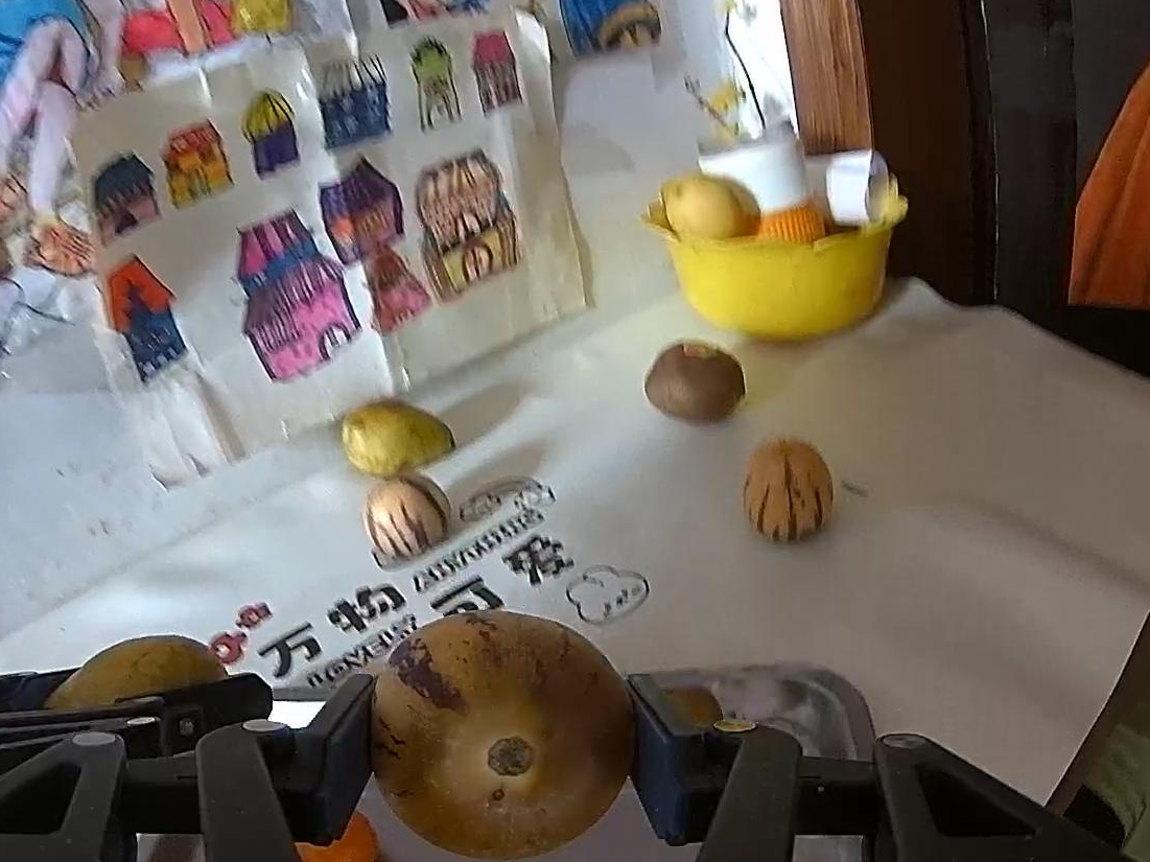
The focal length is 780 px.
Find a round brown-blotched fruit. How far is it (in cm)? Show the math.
Location: (505, 726)
Endpoints: (372, 735), (633, 735)
Apparent span = 633 - 372 = 261 px
Actual span ≈ 4.1 cm
Depth = focal length * actual span / apparent span = 780 * 4.1 / 261 = 12.3 cm
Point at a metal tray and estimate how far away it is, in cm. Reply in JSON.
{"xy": [818, 707], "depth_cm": 29.6}
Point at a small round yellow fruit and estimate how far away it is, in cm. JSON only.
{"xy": [702, 207], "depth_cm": 49.7}
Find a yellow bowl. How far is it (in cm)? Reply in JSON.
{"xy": [760, 287], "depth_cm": 52.3}
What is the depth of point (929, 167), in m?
0.61
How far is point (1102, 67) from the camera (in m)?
0.53
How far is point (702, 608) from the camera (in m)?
0.37
